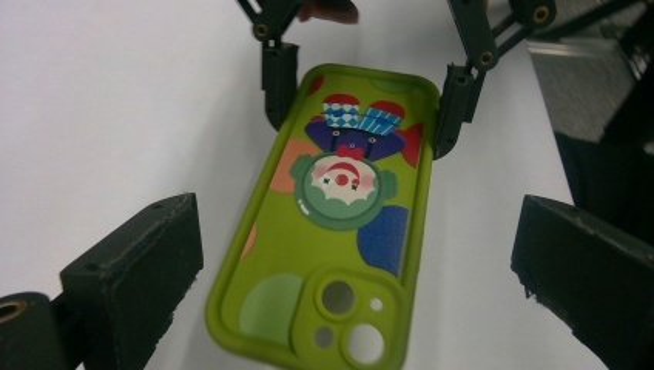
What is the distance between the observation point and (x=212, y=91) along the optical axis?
0.257 m

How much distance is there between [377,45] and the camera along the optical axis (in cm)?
28.6

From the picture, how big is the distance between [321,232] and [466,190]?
127 mm

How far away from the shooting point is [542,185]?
224mm

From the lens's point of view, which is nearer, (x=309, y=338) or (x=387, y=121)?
(x=309, y=338)

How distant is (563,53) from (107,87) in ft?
5.634

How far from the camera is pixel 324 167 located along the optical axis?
0.500ft

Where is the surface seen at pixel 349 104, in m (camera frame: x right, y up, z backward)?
(0.011, 0.042, -0.172)

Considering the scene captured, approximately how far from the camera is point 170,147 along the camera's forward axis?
9.10 inches

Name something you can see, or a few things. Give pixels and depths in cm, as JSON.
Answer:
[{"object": "green case", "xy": [332, 215], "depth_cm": 14.0}]

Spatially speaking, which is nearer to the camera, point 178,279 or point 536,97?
point 178,279

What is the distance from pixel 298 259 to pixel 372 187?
4.5 cm

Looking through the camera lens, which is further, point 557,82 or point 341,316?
point 557,82

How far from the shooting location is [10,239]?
0.198 metres

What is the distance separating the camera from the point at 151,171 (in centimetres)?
22.1

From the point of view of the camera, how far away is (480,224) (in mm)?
209

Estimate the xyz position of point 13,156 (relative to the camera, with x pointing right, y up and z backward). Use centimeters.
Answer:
(-21.3, 2.0, -22.5)

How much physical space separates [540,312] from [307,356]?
0.147 meters
